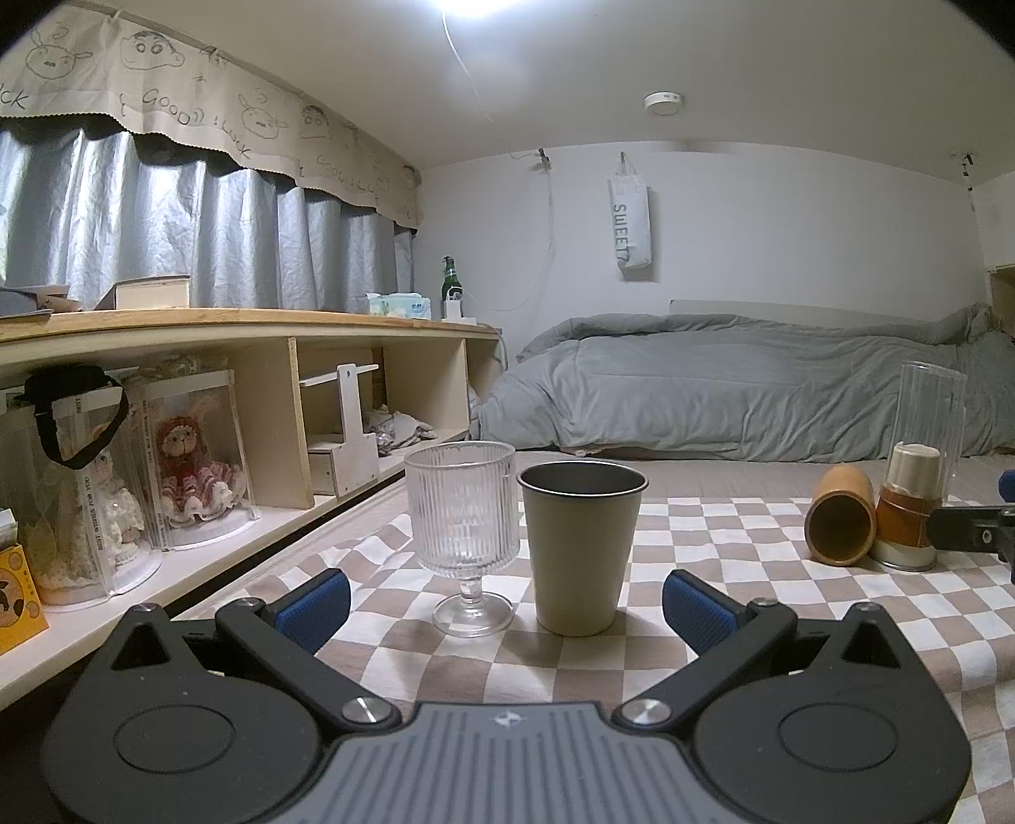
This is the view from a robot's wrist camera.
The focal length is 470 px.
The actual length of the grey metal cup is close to 0.12 m.
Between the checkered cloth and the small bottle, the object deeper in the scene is the small bottle.
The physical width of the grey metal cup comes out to 0.07 m.
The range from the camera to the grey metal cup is 0.27 m.
